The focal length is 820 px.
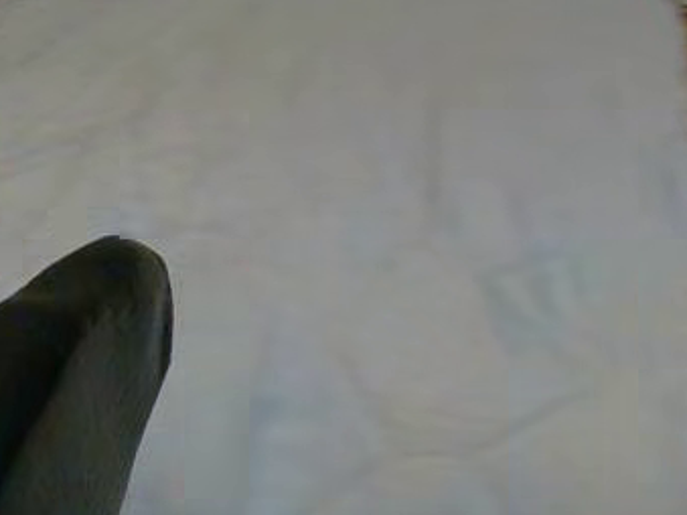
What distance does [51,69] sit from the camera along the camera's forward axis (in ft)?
2.634

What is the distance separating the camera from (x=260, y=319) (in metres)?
0.466

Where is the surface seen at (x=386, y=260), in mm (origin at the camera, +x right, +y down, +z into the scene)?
(27, 2, 507)

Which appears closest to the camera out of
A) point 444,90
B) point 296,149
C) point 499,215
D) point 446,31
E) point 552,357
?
point 552,357

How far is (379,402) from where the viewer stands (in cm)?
41.4

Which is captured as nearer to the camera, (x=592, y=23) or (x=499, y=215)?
(x=499, y=215)

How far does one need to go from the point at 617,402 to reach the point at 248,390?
0.606ft

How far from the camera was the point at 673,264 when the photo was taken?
48.9cm

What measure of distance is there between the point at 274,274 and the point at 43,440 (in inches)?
17.05

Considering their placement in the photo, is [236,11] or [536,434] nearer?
[536,434]

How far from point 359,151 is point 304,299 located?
0.622 feet

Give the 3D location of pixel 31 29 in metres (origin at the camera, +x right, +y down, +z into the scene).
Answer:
(-0.343, -0.251, 0.900)

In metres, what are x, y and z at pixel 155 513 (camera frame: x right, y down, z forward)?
(-0.086, 0.117, 0.386)

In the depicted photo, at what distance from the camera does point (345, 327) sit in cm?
45.7

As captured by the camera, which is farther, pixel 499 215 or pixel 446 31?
pixel 446 31

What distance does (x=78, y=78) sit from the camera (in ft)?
2.560

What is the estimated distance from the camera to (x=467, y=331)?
0.449 meters

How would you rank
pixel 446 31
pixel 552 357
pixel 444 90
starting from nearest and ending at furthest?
pixel 552 357 → pixel 444 90 → pixel 446 31

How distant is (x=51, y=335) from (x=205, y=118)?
63.3 cm

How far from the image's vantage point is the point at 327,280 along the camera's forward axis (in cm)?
49.1

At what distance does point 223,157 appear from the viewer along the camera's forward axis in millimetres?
630

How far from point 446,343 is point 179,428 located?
14.4 centimetres

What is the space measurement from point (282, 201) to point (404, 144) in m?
0.124
